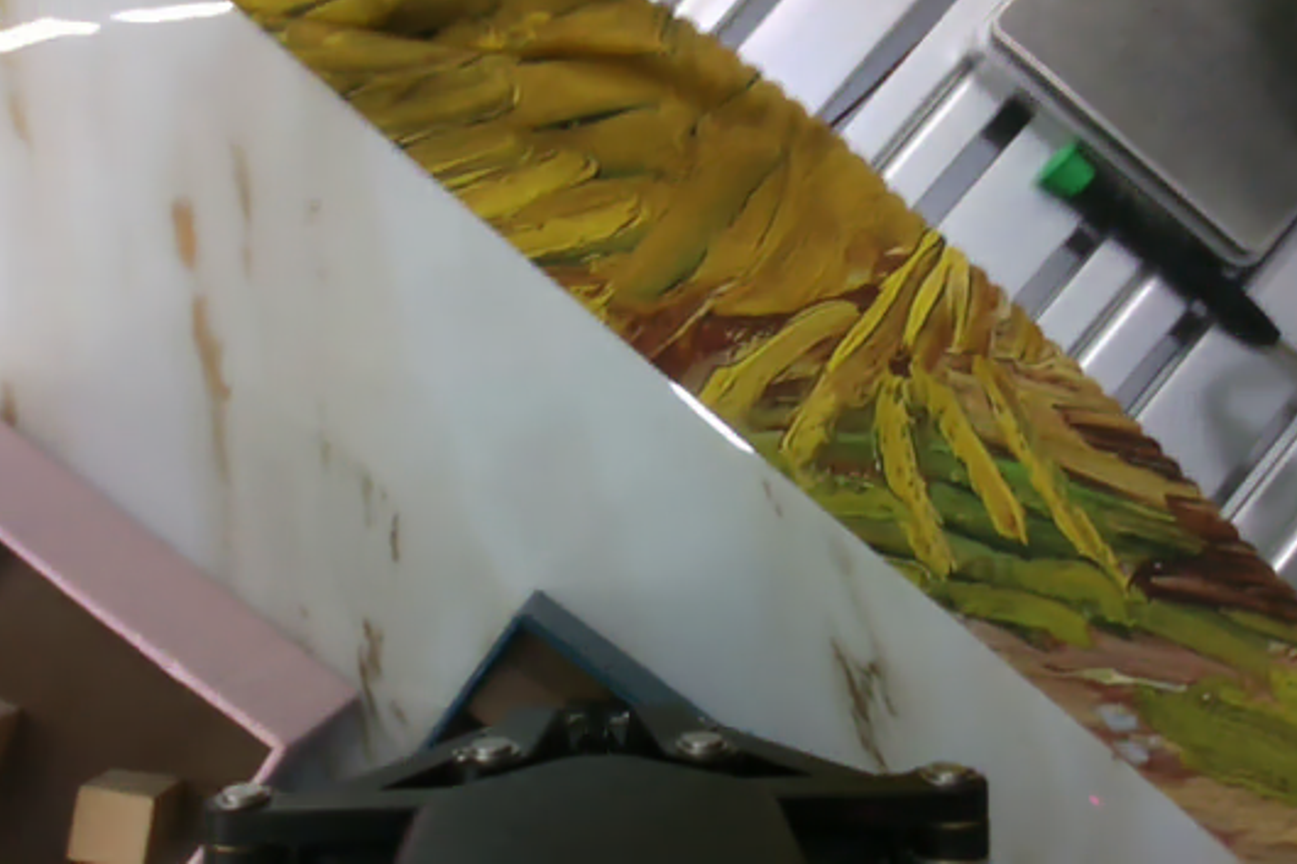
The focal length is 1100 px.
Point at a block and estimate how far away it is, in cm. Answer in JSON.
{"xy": [128, 801], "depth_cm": 27.0}
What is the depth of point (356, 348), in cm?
29.5
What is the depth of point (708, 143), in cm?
30.1
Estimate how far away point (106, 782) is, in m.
0.276
